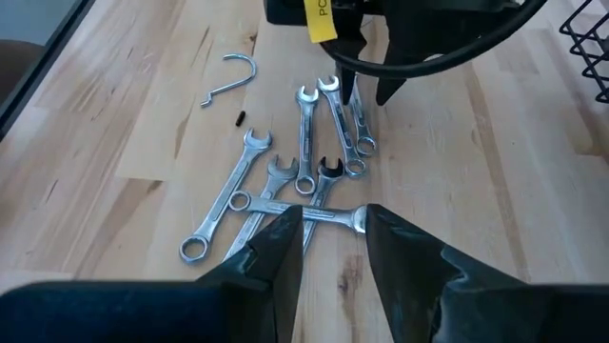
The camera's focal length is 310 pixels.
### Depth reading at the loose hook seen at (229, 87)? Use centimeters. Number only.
28.8

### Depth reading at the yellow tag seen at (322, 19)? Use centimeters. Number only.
18.1

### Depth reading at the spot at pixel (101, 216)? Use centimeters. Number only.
22.1

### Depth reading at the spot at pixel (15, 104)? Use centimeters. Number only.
26.5

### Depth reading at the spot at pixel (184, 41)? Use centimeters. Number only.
31.7

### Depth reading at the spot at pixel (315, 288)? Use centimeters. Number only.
20.7

